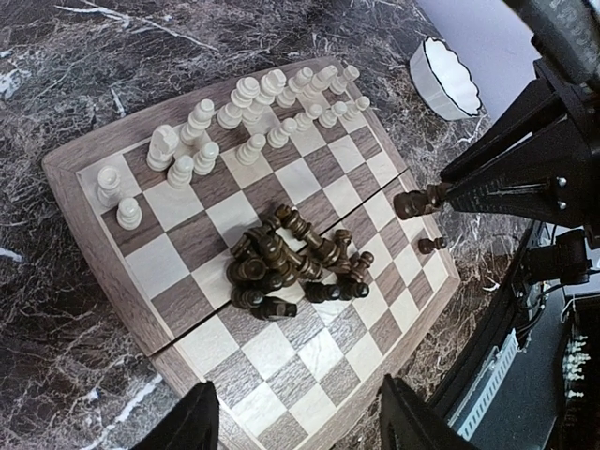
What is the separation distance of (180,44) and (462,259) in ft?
1.333

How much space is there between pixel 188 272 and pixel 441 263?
0.252 m

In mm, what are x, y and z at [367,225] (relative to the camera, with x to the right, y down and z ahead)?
(64, -1, 270)

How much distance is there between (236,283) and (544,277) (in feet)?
1.739

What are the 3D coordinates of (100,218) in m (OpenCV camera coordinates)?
(-0.116, -0.004, 0.171)

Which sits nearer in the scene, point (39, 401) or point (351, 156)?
point (39, 401)

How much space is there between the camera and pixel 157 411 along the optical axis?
182 mm

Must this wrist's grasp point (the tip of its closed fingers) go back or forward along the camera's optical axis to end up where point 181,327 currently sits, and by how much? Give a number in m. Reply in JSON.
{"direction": "forward", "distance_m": 0.089}

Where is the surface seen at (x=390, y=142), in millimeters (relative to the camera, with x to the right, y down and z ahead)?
(101, -86, 312)

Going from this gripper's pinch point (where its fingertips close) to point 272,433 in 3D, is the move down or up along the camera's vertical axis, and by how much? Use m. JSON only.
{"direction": "down", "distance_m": 0.090}

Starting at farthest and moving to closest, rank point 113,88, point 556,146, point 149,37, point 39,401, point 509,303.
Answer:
point 509,303
point 149,37
point 113,88
point 39,401
point 556,146

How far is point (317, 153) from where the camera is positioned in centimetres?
26.1

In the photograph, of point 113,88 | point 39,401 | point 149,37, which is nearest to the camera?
point 39,401

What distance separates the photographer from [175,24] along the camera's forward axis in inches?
9.84

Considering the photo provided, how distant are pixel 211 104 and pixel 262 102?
0.044 meters

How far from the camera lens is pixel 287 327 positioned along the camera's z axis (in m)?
0.216

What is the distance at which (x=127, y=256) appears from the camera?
176 mm

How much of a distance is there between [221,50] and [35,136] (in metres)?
0.183

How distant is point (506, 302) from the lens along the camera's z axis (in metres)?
0.423

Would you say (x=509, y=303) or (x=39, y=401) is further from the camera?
(x=509, y=303)

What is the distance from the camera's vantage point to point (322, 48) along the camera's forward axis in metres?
0.335

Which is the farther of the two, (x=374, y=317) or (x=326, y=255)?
(x=374, y=317)

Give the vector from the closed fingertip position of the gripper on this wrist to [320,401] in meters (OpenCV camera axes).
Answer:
(0.019, 0.077, 0.123)

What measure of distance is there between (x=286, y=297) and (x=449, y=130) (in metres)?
0.377

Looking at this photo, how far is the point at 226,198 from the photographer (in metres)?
0.215

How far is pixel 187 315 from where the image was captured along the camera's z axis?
18.5 centimetres

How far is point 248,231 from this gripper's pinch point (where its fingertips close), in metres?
0.127
